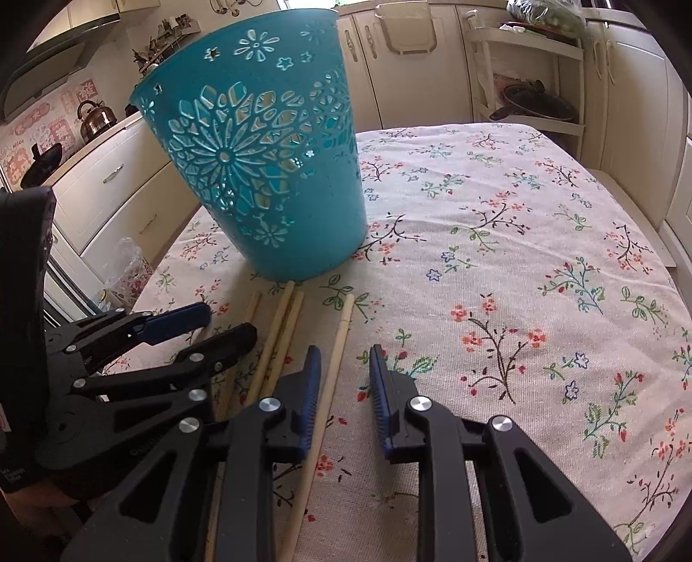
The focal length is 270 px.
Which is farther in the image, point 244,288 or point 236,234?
point 244,288

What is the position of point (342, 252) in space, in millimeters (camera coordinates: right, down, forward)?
(-3, -25, 178)

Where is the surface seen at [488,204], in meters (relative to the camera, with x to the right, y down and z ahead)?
(0.115, -0.068, 0.185)

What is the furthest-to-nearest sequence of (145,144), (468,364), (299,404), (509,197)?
(145,144), (509,197), (468,364), (299,404)

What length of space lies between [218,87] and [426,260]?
15.1cm

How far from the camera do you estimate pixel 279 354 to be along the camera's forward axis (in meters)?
0.144

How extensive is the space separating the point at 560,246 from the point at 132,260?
1.120 m

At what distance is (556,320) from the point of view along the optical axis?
11.0 centimetres

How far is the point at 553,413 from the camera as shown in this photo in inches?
3.23

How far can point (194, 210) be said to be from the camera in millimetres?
1339

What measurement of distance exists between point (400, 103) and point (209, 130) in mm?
996

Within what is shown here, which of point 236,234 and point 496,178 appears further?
point 496,178

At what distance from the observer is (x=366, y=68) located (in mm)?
723

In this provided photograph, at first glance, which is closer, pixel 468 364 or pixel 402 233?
pixel 468 364

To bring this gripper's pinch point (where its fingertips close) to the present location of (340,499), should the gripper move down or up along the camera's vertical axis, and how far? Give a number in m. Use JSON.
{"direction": "down", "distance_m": 0.053}

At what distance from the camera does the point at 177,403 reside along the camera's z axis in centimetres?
7.4

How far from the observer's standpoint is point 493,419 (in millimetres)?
67

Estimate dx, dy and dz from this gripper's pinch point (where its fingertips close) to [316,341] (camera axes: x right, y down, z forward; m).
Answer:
(-0.018, -0.008, 0.017)

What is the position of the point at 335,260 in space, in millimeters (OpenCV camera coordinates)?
(-7, -19, 178)

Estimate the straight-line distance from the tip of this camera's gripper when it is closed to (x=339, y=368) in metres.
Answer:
0.006

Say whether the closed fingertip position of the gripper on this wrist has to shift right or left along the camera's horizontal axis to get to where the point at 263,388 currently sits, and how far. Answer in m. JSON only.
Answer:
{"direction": "left", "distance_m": 0.046}

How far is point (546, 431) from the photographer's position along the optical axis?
78 mm

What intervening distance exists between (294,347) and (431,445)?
4.01 inches

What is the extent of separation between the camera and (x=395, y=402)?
8.3 centimetres

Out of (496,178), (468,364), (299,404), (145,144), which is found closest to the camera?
(299,404)

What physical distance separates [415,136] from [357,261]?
0.778 feet

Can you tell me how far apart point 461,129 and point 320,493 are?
0.407 metres
